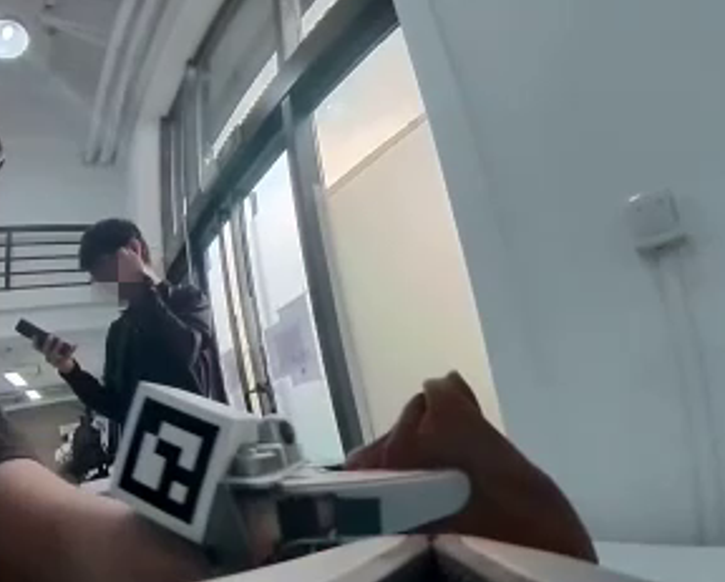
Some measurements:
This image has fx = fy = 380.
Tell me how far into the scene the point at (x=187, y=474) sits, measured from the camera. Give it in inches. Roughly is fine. approx. 6 in
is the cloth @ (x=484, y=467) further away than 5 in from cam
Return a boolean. true
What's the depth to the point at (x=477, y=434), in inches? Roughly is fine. approx. 8 in
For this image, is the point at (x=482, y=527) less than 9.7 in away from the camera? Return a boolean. true
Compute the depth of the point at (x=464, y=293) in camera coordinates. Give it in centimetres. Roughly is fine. approx. 120 cm
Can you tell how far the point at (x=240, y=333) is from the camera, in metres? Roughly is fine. approx. 2.40 m
